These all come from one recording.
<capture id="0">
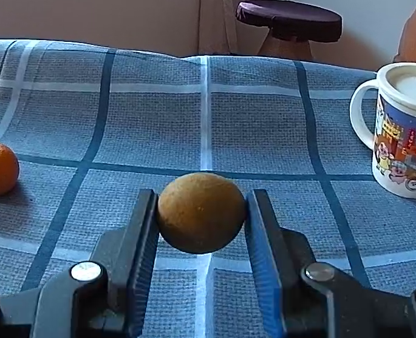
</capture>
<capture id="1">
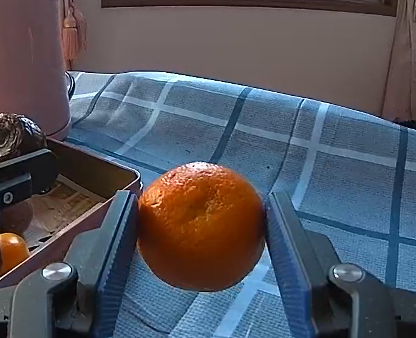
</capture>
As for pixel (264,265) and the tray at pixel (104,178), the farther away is the tray at pixel (104,178).
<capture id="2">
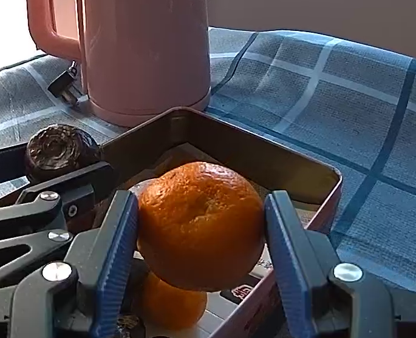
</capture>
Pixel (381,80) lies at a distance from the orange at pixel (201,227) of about 335 mm.
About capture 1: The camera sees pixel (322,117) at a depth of 429 mm.
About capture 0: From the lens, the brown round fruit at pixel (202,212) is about 108 mm away.
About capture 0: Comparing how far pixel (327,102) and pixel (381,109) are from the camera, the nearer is pixel (381,109).
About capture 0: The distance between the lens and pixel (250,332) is 193 mm.
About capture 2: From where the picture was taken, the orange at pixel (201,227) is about 115 mm away.
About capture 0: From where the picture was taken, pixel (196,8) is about 2255 mm away.
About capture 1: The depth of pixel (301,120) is 435 mm.
